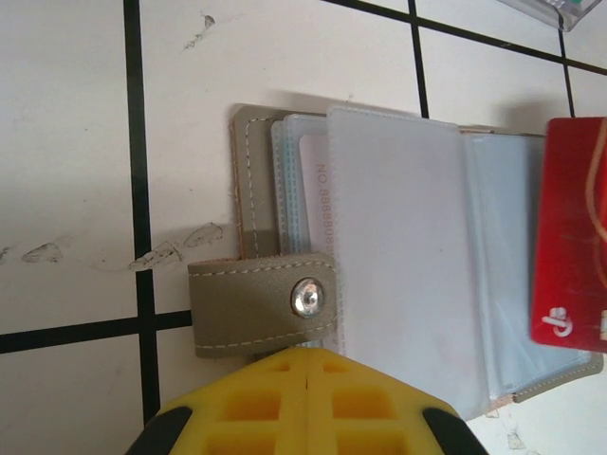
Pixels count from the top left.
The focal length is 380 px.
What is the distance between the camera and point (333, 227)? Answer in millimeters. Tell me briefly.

Looks like 104 mm.

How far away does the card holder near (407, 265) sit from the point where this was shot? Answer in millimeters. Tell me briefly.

Roughly 114 mm from the viewpoint.

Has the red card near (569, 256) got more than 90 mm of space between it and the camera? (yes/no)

yes

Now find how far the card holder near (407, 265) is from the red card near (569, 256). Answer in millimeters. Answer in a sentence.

It's about 67 mm.

